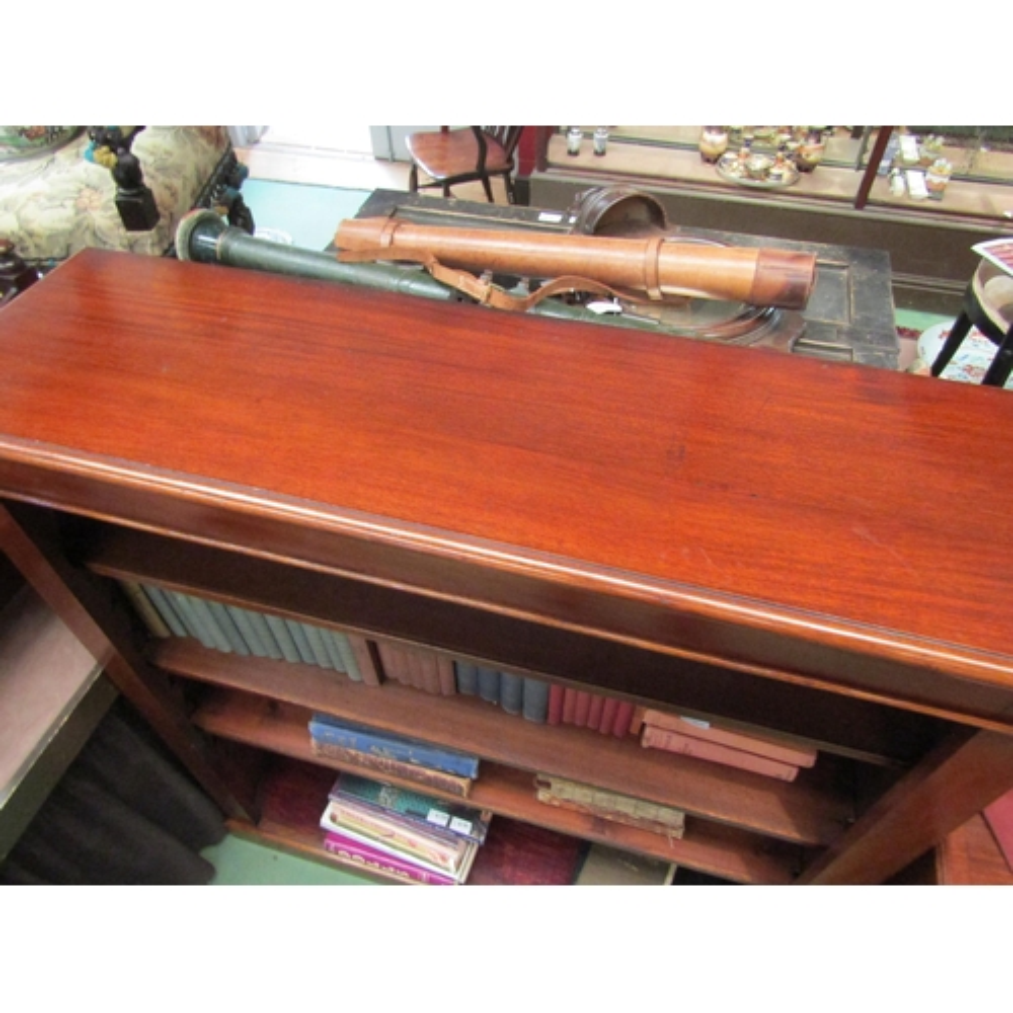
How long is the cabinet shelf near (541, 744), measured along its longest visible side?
1.00 meters
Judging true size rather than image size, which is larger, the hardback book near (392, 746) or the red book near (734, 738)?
The hardback book
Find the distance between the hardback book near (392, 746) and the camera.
1.34 meters
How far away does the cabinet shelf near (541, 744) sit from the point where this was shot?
1.24 meters
